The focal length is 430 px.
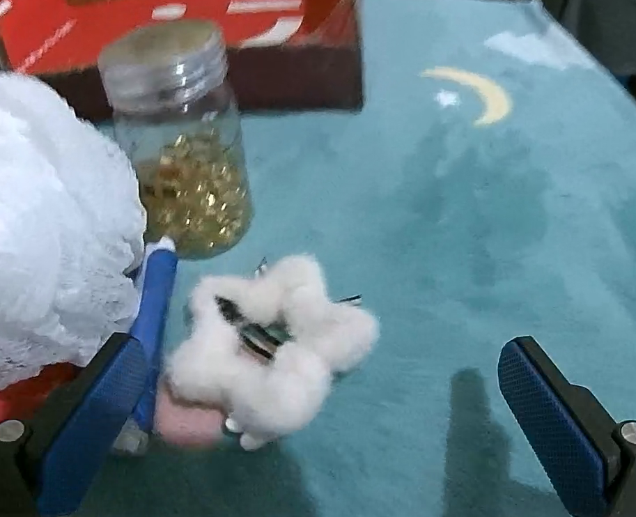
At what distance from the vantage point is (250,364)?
0.391ft

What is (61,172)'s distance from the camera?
0.268ft

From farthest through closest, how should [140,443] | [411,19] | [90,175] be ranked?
[411,19]
[140,443]
[90,175]

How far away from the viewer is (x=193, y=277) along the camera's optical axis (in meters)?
0.152

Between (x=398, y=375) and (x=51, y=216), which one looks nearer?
(x=51, y=216)

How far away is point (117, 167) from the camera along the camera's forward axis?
0.101 m

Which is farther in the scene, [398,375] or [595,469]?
[398,375]

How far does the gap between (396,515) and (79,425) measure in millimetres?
82

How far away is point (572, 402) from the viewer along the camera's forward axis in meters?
0.074

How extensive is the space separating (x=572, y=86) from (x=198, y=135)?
257 millimetres

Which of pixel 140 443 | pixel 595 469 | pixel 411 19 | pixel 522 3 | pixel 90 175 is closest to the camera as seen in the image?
pixel 595 469

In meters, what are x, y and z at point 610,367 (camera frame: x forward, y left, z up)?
(0.122, -0.102, -0.041)

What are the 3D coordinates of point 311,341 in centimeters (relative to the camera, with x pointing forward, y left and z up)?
(11.7, 0.2, -2.3)

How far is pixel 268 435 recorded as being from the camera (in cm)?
10.7

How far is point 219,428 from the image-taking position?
11.8cm

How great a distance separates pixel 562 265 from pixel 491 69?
0.550 ft

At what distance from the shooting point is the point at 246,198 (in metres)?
0.160

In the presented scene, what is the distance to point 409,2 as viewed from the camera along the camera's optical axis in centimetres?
34.2

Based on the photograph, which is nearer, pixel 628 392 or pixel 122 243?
pixel 122 243

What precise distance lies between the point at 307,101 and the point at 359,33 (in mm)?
47

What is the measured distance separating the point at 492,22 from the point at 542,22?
5.2cm

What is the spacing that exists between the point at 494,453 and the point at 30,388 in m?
0.132

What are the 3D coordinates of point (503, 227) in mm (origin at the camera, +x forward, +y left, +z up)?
(164, -76, 12)
